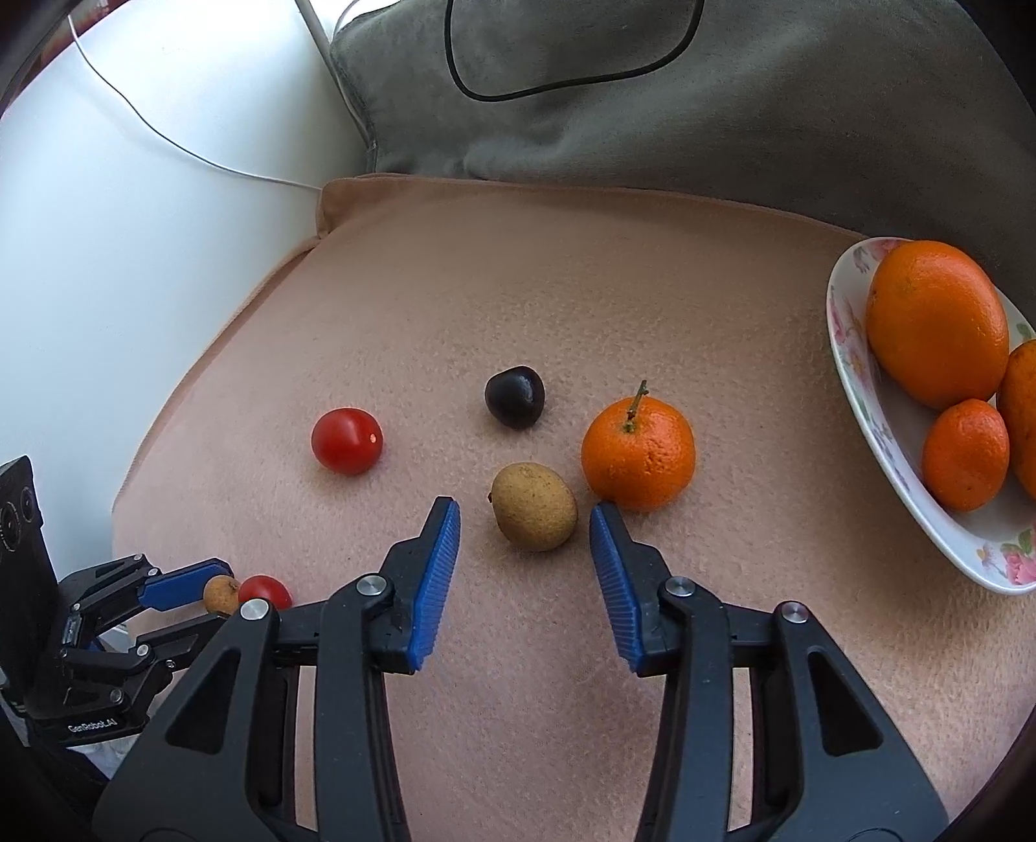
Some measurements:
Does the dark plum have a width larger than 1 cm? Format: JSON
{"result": true}
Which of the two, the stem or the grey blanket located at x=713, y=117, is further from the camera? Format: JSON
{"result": "grey blanket"}
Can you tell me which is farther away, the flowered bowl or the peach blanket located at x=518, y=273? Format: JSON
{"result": "peach blanket"}
